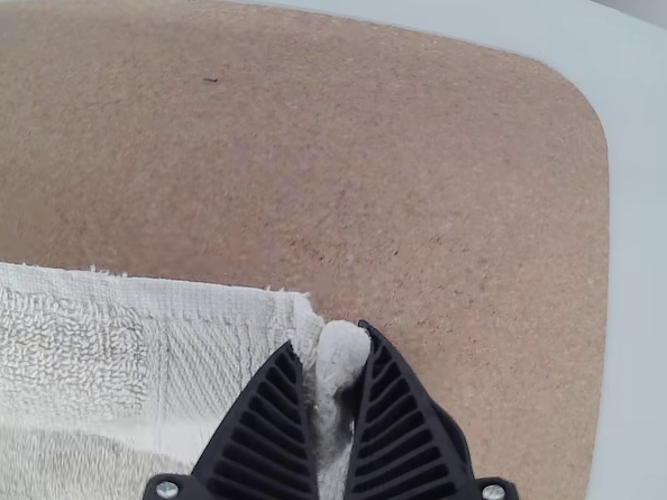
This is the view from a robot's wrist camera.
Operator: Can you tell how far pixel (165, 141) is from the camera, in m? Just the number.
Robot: 0.238
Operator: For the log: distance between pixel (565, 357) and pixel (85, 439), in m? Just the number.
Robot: 0.184
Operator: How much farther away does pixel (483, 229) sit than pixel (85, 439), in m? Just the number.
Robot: 0.047
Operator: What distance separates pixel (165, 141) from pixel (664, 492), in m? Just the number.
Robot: 0.262
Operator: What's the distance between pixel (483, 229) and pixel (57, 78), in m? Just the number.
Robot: 0.197
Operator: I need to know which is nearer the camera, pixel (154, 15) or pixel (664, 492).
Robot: pixel (664, 492)
